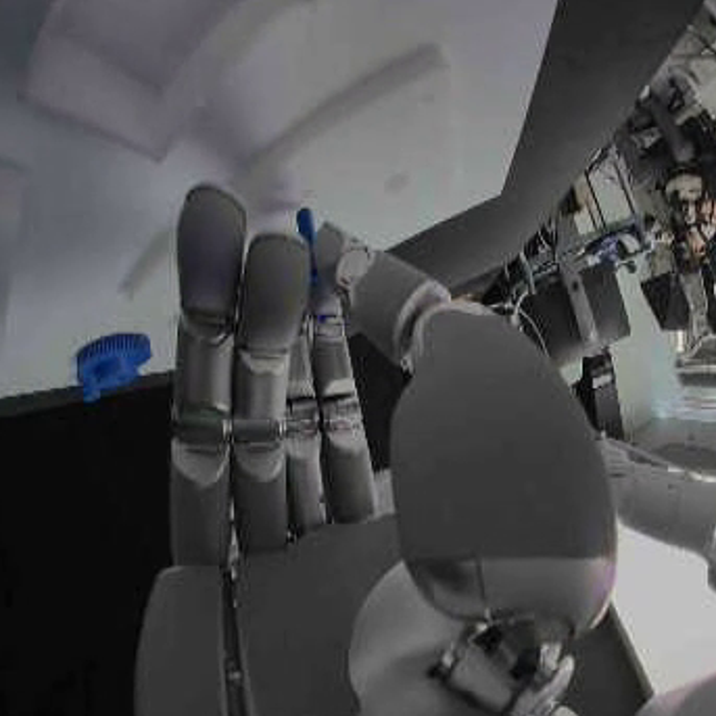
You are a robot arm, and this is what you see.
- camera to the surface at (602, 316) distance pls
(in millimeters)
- Roughly 954 mm
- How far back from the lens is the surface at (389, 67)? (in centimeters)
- Roughly 7.7 cm
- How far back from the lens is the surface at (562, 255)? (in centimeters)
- Roughly 98.5 cm
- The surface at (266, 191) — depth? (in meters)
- Roughly 0.112 m
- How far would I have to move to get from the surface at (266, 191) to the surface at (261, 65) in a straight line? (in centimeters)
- Roughly 5.2 cm
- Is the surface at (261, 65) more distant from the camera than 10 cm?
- No
